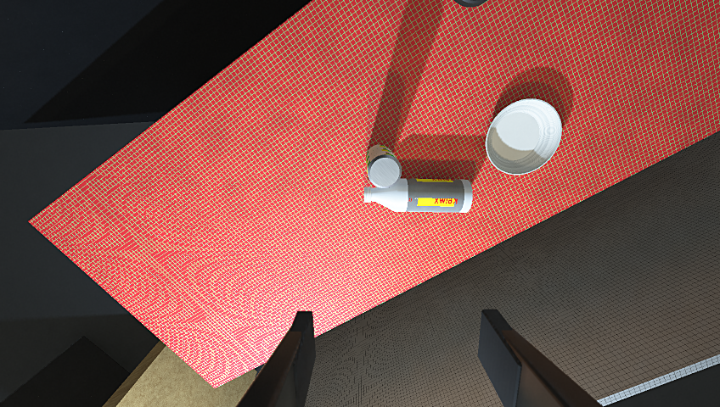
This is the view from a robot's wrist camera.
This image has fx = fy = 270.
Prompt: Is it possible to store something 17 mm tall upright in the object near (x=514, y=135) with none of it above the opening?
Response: yep

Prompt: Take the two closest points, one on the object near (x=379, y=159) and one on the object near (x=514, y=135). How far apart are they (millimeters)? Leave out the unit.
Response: 171

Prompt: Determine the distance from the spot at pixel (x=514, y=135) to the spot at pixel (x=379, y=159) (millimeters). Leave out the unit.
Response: 298

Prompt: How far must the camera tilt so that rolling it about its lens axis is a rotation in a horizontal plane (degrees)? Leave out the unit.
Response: 19

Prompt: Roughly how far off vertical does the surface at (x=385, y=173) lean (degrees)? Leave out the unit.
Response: 90

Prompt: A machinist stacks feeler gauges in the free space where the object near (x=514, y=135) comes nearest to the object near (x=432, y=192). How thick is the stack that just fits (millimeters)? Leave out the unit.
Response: 52

